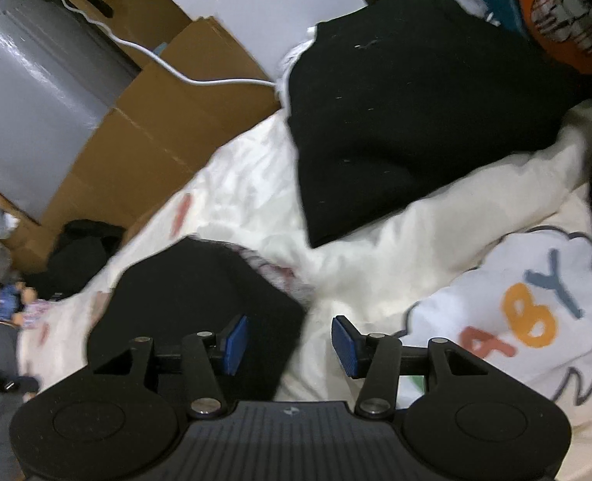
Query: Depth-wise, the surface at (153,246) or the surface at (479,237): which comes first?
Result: The surface at (479,237)
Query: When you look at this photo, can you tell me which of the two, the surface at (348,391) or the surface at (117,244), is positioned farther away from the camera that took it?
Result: The surface at (117,244)
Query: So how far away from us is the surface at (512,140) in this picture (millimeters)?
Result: 131 millimetres
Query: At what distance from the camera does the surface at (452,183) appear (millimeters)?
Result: 164 millimetres
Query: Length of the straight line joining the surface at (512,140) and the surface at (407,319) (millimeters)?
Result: 130 millimetres
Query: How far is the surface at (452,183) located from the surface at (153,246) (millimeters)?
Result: 422 millimetres
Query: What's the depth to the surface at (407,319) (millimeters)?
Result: 155 millimetres
